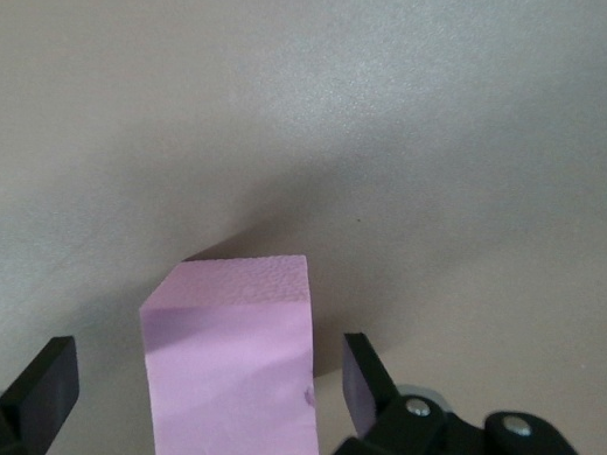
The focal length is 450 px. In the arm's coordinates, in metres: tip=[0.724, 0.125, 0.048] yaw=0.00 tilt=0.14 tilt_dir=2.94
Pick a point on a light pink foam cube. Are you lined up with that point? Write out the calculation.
Light pink foam cube: at (230, 363)
Spot straight below the gripper: (211, 341)
Error right in the image ≈ 0.009 m
Error up in the image ≈ 0.000 m
Image right, in the arm's axes = (cos(yaw), sin(yaw)) = (cos(0.00), sin(0.00)) = (1.000, 0.000)
Image up, in the arm's axes = (-sin(yaw), cos(yaw)) = (0.000, 1.000)
Move = error right × image right + error up × image up = 0.009 × (1.000, 0.000) + 0.000 × (0.000, 1.000) = (0.009, 0.000) m
New position = tip + move = (0.724, 0.125) + (0.009, 0.000) = (0.733, 0.125) m
Distance to move = √(0.009² + 0.000²) = 0.009 m
Lined up (within 0.02 m)? 0.009 < 0.02, so yes
